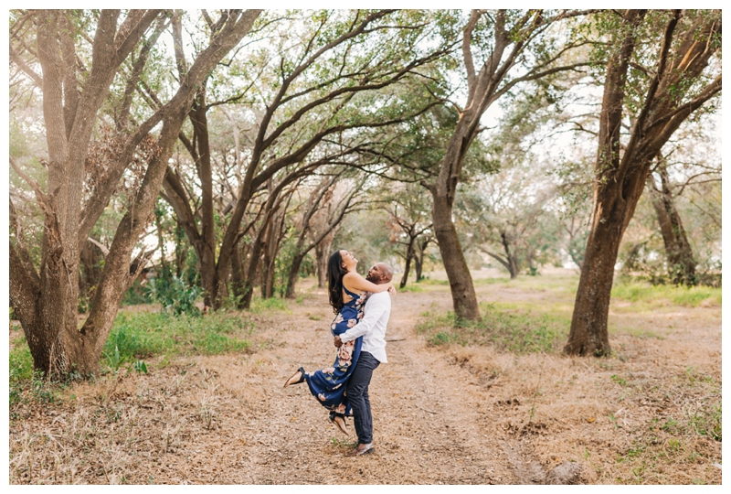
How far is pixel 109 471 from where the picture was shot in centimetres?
355

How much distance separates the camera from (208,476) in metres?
3.72

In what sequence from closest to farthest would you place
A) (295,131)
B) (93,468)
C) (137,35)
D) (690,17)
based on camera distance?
1. (93,468)
2. (137,35)
3. (690,17)
4. (295,131)

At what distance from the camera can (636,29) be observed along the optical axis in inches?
223

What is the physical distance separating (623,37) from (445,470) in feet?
17.8

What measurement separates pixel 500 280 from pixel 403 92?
24.0 metres

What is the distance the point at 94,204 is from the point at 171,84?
197 inches

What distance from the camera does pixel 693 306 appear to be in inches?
550

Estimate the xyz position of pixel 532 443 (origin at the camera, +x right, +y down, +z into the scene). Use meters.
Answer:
(1.43, 1.68, 4.32)

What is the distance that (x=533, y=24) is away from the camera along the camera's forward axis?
25.6 feet

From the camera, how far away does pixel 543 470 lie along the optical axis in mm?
3871

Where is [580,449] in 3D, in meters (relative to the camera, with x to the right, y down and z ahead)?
(1.72, 1.62, 4.03)

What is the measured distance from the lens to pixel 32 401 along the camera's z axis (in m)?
4.58

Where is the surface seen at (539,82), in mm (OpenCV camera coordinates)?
(3713, -3498, 10734)

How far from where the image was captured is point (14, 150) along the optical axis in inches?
436

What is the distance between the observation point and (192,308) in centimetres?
1028

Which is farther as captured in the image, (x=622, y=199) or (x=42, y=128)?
(x=42, y=128)

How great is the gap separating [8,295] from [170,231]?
11982 millimetres

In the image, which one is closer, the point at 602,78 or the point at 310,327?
the point at 602,78

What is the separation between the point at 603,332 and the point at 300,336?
531 cm

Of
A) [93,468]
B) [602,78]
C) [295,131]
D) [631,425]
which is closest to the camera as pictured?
[93,468]

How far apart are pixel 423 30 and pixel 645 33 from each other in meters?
4.00

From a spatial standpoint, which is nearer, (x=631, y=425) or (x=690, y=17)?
(x=631, y=425)
